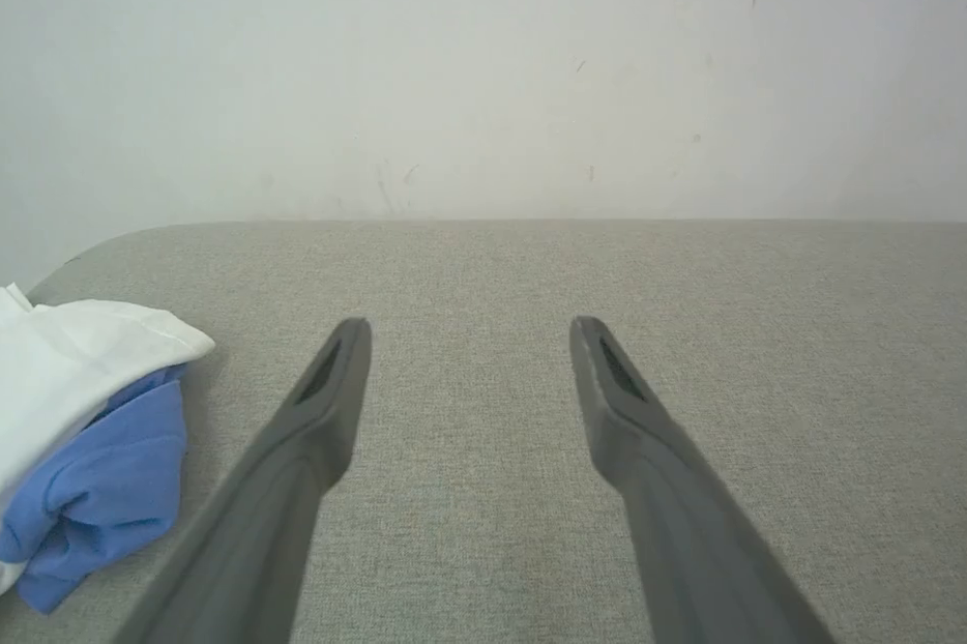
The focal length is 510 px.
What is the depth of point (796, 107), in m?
0.610
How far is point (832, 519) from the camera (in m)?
0.234
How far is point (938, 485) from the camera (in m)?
0.247
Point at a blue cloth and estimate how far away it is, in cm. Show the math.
Position in the image: (93, 507)
Edge pixels: (68, 443), (155, 537)
Size in pixels = √((155 - 68)² + (537 - 443)²) = 128 px
Real size ≈ 5.3 cm
Depth = focal length × real size / size in pixels = 510 × 5.3 / 128 = 21.1 cm
